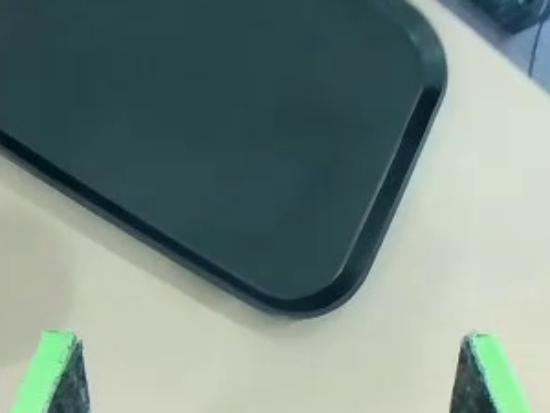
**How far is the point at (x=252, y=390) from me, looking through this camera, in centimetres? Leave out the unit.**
42.2

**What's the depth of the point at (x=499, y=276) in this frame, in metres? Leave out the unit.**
0.505

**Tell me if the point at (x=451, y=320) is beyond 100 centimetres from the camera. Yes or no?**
No

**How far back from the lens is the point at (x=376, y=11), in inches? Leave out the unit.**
19.5

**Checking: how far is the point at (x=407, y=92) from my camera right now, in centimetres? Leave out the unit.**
49.6

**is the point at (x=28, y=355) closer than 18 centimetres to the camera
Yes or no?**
No

